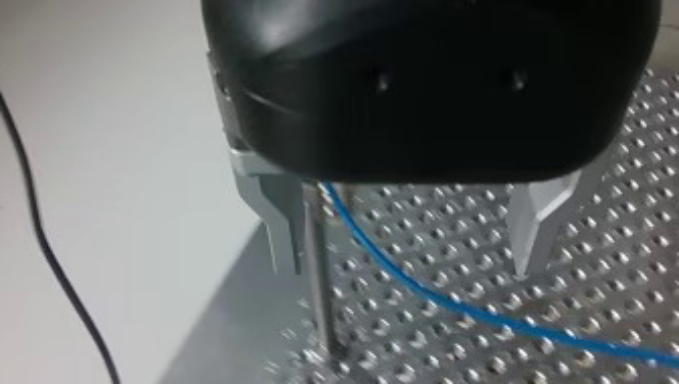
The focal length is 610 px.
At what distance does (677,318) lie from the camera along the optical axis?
1.023ft

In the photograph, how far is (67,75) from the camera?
5.128 feet

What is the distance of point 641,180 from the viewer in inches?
14.81

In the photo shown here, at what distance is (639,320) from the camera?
1.017 feet

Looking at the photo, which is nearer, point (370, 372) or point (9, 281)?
point (370, 372)

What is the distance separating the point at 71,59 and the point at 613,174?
5.010 ft

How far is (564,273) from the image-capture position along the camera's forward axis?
33.2 cm

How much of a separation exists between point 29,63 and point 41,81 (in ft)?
0.315

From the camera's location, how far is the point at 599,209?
362 mm

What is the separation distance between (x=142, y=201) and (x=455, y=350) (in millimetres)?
1061

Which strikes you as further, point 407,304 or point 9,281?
point 9,281

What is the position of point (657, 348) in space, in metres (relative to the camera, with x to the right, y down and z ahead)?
(0.159, 0.078, 0.298)

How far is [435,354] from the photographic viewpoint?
0.995 feet

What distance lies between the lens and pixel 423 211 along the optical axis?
1.204ft

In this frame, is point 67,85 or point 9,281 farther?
point 67,85

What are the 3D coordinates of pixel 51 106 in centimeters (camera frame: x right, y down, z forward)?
(-67.3, -19.9, 148.7)

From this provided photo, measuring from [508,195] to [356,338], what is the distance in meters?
0.130

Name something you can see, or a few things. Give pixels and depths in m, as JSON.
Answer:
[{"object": "thin upright post", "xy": [320, 271], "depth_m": 0.257}]
